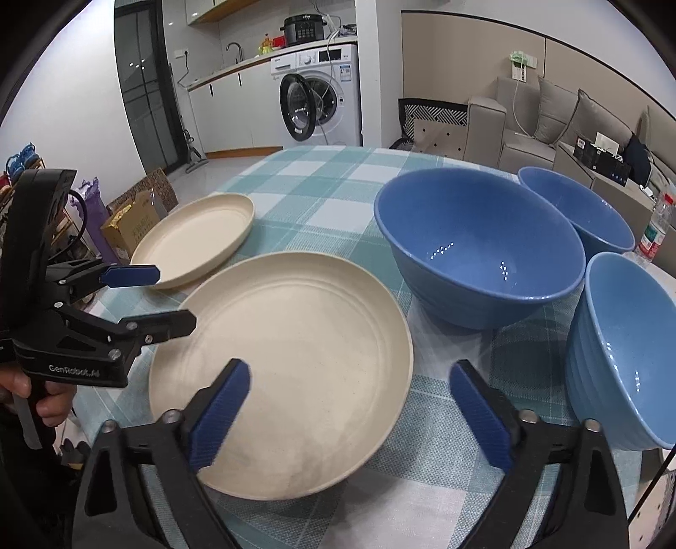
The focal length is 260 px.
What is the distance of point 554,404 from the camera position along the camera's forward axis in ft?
0.47

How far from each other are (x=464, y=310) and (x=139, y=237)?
4.891ft

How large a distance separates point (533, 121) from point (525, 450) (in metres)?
1.96

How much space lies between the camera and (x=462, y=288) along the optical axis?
0.411ft

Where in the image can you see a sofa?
(549,126)

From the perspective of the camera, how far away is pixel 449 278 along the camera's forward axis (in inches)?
4.96

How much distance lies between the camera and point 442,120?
1552mm

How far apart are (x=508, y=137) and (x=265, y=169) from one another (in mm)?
1316

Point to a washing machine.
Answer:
[321, 97]

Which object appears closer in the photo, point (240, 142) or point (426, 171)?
point (426, 171)

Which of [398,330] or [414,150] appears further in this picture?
[414,150]

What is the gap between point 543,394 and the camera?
0.496 ft

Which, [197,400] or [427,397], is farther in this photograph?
[427,397]

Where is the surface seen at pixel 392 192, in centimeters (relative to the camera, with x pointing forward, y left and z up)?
(19.8, -3.5, 8.2)

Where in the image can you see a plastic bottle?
(655, 236)

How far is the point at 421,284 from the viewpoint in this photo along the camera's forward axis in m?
0.15

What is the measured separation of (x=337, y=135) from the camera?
1.47 metres

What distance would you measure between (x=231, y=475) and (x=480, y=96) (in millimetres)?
2156

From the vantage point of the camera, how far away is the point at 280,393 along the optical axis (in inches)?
6.60

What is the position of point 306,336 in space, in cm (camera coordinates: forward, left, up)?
(19.9, 3.4, -3.5)
